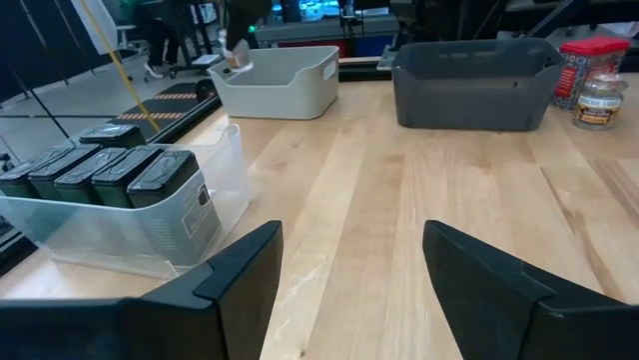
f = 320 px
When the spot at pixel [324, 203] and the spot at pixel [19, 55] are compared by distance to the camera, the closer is the spot at pixel [324, 203].
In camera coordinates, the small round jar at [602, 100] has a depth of 37.0 cm.
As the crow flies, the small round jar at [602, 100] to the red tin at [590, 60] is 6.0 cm.
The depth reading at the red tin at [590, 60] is 39.3 cm.
